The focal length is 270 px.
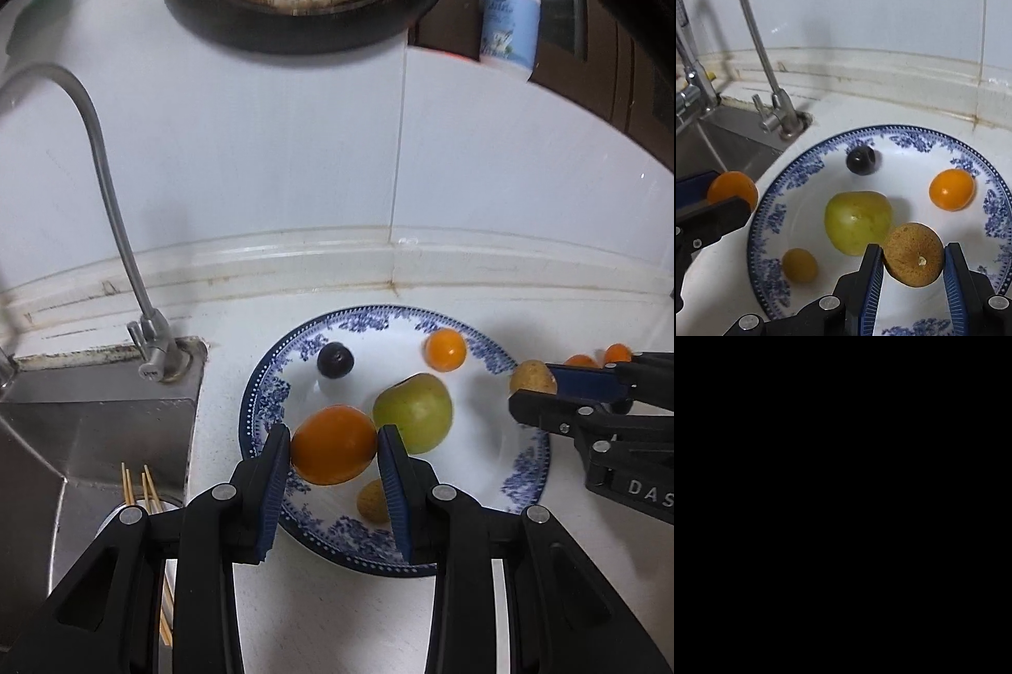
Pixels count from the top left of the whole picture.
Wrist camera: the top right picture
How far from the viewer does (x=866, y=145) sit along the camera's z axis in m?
0.253

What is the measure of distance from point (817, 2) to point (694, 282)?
34.7cm

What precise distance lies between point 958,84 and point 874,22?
122 mm

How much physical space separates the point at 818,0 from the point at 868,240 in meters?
0.298

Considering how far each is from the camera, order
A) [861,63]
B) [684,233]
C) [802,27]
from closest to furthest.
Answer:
[684,233] < [861,63] < [802,27]

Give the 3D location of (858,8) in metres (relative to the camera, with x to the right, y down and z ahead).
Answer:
(0.007, -0.186, 0.283)

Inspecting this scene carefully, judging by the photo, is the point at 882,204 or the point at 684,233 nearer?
the point at 684,233

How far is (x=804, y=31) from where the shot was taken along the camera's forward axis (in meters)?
0.360

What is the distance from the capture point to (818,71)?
1.250ft

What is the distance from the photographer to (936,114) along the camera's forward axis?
29.8 cm

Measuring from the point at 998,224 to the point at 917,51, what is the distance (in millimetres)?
205

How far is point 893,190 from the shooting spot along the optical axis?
234mm

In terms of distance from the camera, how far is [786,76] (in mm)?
431

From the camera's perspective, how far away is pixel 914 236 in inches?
4.27

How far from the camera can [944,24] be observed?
23.6 cm

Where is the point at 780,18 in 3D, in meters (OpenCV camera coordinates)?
(-0.110, -0.224, 0.368)

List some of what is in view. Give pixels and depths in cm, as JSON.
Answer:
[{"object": "blue-patterned plate", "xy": [1002, 227], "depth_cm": 17.2}, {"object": "brown fruit", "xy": [914, 254], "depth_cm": 10.4}]

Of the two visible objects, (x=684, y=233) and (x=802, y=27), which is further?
(x=802, y=27)
